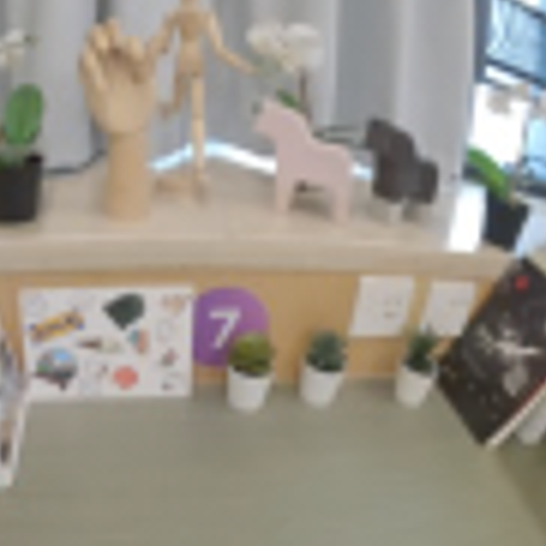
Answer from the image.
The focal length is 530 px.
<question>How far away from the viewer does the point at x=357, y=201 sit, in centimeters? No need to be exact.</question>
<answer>The point at x=357, y=201 sits about 84 centimeters away.</answer>
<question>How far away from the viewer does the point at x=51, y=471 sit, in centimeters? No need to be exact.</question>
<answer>The point at x=51, y=471 sits about 50 centimeters away.</answer>
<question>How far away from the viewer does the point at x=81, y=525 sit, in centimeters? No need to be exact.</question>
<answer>The point at x=81, y=525 sits about 44 centimeters away.</answer>
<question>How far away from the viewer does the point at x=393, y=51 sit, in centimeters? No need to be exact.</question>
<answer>The point at x=393, y=51 sits about 95 centimeters away.</answer>
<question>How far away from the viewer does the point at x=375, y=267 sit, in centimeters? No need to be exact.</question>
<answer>The point at x=375, y=267 sits about 69 centimeters away.</answer>
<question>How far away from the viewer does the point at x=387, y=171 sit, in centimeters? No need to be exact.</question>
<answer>The point at x=387, y=171 sits about 74 centimeters away.</answer>
